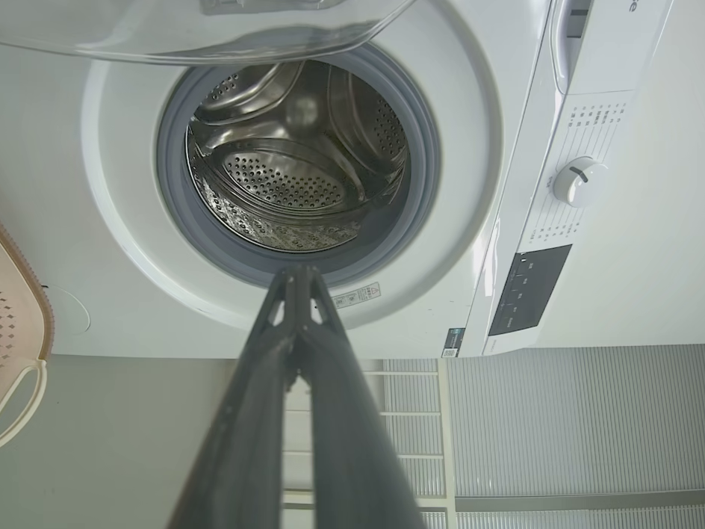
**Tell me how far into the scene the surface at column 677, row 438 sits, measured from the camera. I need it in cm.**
183.9 centimeters.

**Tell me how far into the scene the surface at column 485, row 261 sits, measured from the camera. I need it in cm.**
52.2 centimeters.

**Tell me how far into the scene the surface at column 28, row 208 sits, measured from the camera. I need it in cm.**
42.2 centimeters.

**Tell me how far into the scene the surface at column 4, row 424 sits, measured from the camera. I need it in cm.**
37.1 centimeters.

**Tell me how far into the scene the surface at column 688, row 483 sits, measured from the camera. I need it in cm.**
179.9 centimeters.

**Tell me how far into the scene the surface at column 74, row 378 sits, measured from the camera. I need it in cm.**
69.2 centimeters.

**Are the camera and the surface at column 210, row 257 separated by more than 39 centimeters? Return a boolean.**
True

